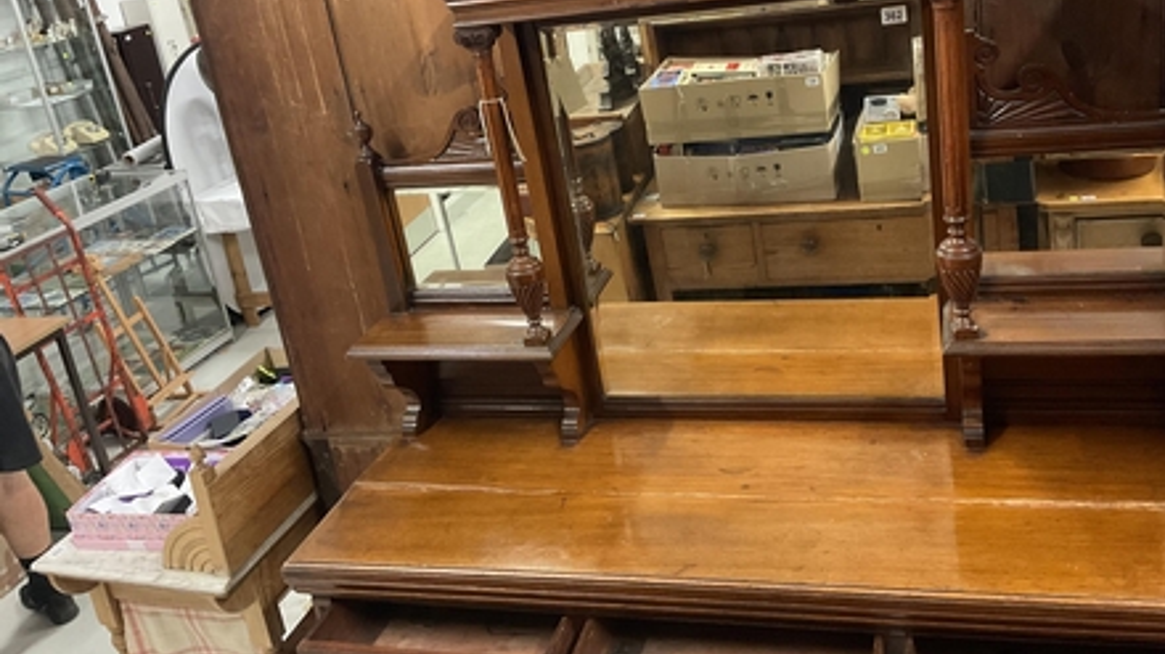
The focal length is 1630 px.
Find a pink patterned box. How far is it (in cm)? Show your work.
Position in the image: (120, 520)
Edges: (75, 538), (210, 459)
Size in pixels = sqrt((210 - 75)^2 + (538 - 459)^2) = 156 px
Real size: about 28.3 cm
Depth = focal length * real size / size in pixels = 1630 * 28.3 / 156 = 295.7 cm
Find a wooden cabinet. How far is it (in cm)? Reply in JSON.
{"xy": [771, 454], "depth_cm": 246.5}
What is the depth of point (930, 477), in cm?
235.4
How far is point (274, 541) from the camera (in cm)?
290.7
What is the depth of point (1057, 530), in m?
2.214
